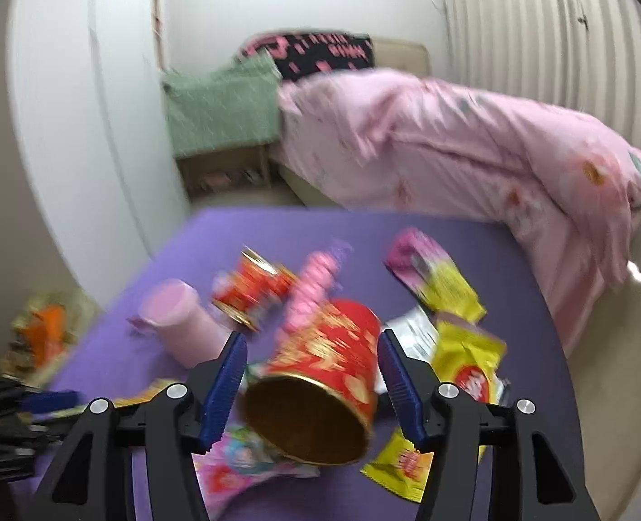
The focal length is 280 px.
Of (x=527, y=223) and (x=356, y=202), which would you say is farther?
(x=356, y=202)

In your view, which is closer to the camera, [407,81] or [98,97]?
[98,97]

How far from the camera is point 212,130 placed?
1.490 metres

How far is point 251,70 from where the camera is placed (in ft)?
4.870

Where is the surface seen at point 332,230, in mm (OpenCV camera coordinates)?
(16, -42, 395)

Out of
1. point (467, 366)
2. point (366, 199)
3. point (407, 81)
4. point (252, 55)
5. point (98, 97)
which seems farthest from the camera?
point (252, 55)

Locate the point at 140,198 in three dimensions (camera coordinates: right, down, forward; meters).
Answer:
(-0.579, -0.206, 0.753)

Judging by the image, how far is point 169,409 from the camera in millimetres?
59

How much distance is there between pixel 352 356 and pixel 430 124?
0.526 m

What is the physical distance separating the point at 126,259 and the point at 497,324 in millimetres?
747

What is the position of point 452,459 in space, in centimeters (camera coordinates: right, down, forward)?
(3.1, 4.5, 4.6)

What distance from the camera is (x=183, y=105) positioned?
1.343m

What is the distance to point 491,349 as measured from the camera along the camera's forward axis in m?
0.172

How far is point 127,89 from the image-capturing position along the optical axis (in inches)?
25.38

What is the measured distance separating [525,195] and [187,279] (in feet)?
1.644

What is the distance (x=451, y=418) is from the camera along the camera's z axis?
0.199ft

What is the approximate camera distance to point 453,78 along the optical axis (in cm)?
211.9

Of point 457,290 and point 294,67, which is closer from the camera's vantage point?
point 457,290

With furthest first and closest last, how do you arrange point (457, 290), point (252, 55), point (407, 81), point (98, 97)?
1. point (252, 55)
2. point (407, 81)
3. point (98, 97)
4. point (457, 290)

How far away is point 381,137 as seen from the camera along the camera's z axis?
0.602 meters

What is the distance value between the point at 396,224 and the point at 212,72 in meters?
1.943

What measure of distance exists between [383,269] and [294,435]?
0.225m

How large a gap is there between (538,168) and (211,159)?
6.671 feet
